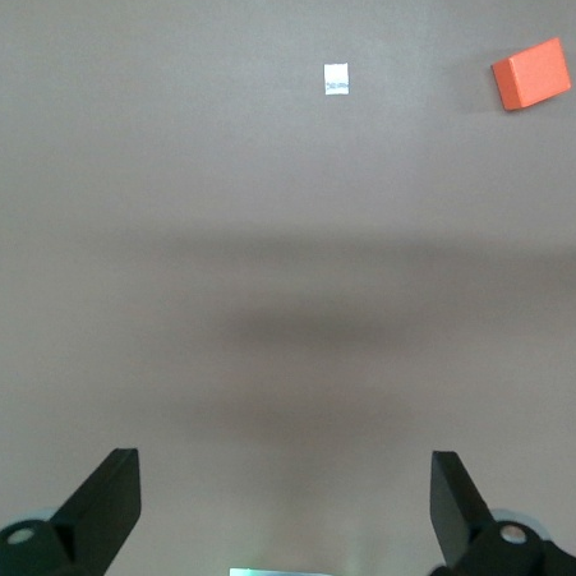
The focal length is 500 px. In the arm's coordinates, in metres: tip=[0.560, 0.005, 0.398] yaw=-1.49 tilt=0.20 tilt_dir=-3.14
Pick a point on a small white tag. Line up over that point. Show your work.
Small white tag: at (335, 70)
Spot straight below the gripper: (313, 228)
Offset right in the image ≈ 0.026 m
Offset up in the image ≈ 0.162 m
Image right, in the arm's axes = (cos(yaw), sin(yaw)) = (cos(-1.49), sin(-1.49)) = (0.081, -0.997)
Image up, in the arm's axes = (-sin(yaw), cos(yaw)) = (0.997, 0.081)
Move = offset right × image right + offset up × image up = 0.026 × (0.081, -0.997) + 0.162 × (0.997, 0.081) = (0.164, -0.013) m
Target = tip + move = (0.560, 0.005) + (0.164, -0.013) = (0.724, -0.008) m
Length of the move = √(0.164² + (-0.013)²) = 0.165 m
Already lined up (within 0.02 m)? 0.165 ≥ 0.02, so no
